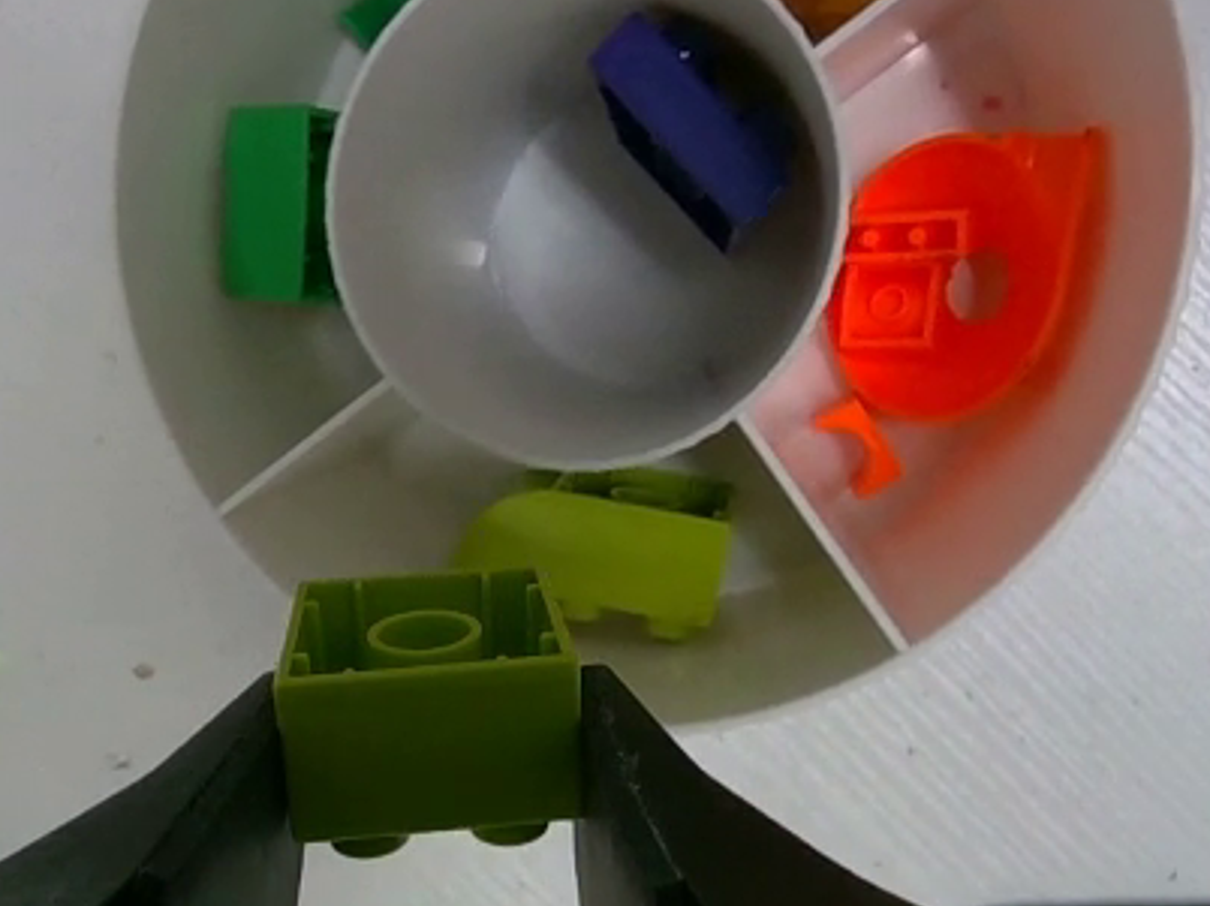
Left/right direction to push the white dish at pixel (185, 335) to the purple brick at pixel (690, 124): right.
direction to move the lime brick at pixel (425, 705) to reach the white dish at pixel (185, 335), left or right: left
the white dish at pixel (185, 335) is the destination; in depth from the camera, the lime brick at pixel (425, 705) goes farther
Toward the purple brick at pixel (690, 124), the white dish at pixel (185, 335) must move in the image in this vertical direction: up.
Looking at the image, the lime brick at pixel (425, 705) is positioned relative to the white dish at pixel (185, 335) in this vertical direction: down.
